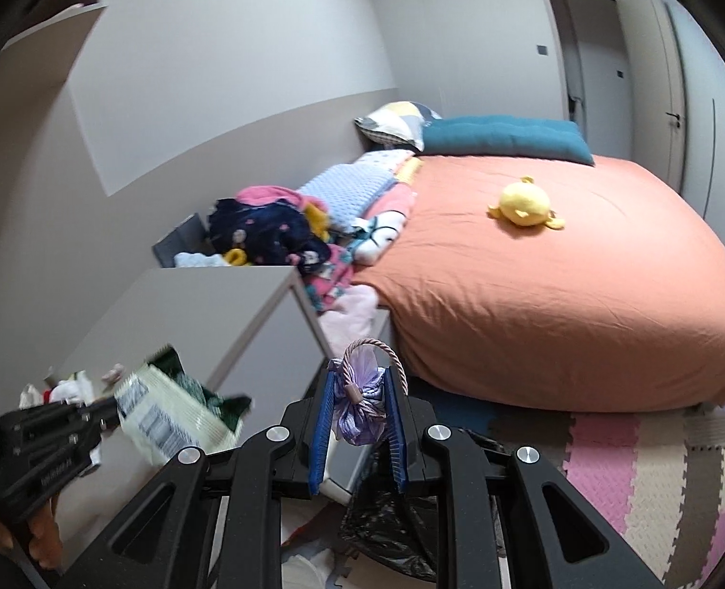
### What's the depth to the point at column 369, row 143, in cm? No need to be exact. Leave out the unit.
177

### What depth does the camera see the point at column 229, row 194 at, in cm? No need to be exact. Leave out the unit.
83

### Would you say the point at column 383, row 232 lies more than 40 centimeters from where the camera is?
Yes.

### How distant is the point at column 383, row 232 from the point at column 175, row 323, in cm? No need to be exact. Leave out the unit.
66

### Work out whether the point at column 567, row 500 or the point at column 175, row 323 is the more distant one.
point at column 175, row 323

